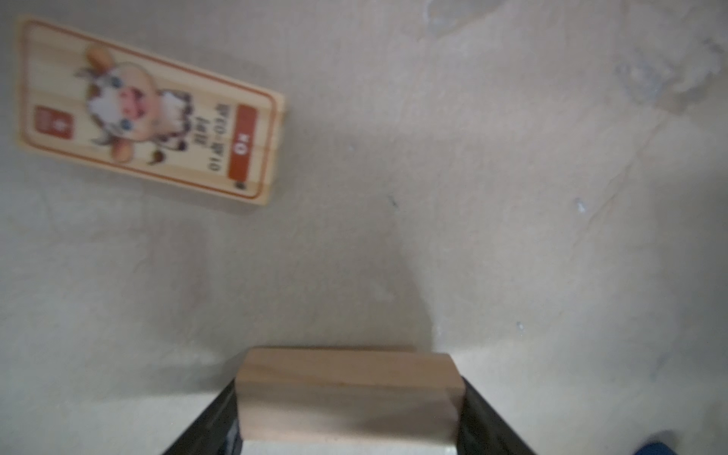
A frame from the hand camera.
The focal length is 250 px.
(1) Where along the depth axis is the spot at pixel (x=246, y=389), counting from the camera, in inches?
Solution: Roughly 3.2 inches
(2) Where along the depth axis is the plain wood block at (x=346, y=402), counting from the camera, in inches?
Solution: Roughly 3.3 inches
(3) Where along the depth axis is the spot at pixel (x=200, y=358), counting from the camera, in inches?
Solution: Roughly 3.8 inches
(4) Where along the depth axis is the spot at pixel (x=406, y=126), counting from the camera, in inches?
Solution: Roughly 3.4 inches
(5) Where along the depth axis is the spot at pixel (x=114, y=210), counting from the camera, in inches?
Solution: Roughly 3.2 inches
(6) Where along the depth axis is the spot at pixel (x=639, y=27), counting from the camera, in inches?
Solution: Roughly 3.6 inches
